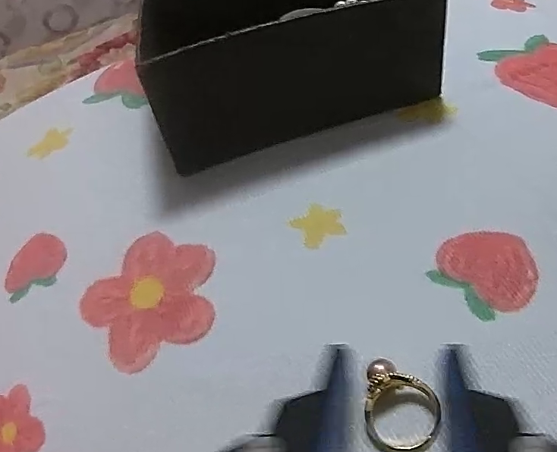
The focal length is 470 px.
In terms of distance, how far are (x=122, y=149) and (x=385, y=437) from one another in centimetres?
18.5

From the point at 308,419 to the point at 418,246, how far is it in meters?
0.083

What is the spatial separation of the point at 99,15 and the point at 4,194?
6.330 feet

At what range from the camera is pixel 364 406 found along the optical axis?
121mm

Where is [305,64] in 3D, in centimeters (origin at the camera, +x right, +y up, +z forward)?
(0.9, 6.4, 17.8)

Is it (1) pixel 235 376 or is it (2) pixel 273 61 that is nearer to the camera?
(1) pixel 235 376

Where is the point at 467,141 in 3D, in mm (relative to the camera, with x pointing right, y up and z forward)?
(79, 37, 184)

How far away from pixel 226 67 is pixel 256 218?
58 mm

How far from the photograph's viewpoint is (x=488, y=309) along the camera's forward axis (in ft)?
0.432

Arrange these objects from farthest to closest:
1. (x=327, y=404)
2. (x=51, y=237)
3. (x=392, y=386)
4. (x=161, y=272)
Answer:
1. (x=51, y=237)
2. (x=161, y=272)
3. (x=392, y=386)
4. (x=327, y=404)

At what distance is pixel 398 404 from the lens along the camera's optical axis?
11.9 centimetres

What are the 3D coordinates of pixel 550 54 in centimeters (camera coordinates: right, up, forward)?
(15.2, 10.4, 22.5)

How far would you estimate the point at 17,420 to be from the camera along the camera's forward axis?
139 millimetres

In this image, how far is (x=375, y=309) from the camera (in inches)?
5.55

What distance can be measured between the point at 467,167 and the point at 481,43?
0.115 m

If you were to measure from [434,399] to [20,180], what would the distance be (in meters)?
0.237

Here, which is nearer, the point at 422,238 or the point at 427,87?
the point at 422,238

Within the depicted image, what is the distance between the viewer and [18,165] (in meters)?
0.247

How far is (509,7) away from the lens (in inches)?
10.79

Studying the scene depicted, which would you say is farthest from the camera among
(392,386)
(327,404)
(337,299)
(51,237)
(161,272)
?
(51,237)

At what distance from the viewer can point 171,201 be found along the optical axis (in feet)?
0.637

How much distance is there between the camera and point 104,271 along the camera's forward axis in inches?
6.94

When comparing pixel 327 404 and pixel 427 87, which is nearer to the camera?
pixel 327 404
